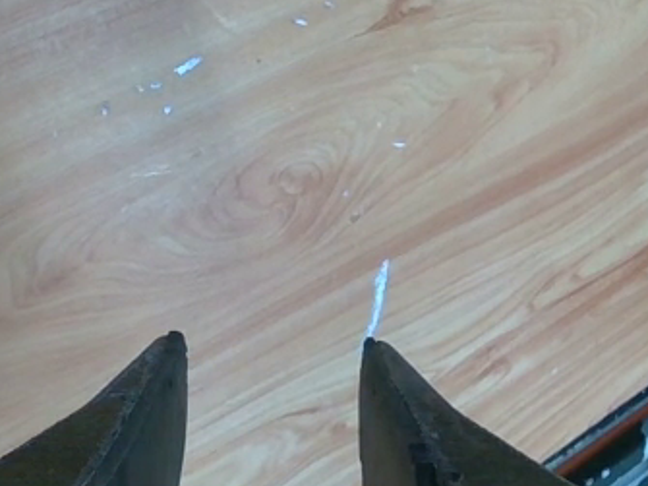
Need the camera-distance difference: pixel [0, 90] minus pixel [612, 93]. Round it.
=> Around -12 cm.
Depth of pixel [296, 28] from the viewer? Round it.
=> Around 25 cm.
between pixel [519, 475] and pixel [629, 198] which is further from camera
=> Pixel [629, 198].
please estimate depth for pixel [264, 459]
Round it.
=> Around 28 cm.
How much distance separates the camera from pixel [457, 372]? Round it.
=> Around 32 cm.
